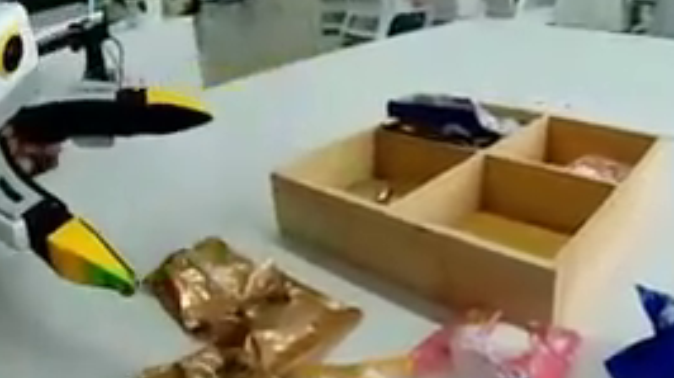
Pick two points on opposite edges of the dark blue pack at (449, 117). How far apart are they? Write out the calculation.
Actual size ≈ 8.8 cm
Edge pixels: (386, 106), (501, 127)
Size in the image = sqrt((501 - 386)^2 + (127 - 106)^2) = 117 px
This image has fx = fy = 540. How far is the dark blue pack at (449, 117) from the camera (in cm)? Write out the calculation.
Distance from the camera = focal length * actual size / size in the image = 540 * 8.8 / 117 = 40.6 cm
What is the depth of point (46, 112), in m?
0.279
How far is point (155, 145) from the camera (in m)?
0.545
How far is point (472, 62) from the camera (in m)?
0.828
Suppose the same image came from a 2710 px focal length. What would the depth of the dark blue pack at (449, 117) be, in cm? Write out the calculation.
Distance from the camera = focal length * actual size / size in the image = 2710 * 8.8 / 117 = 203.8 cm
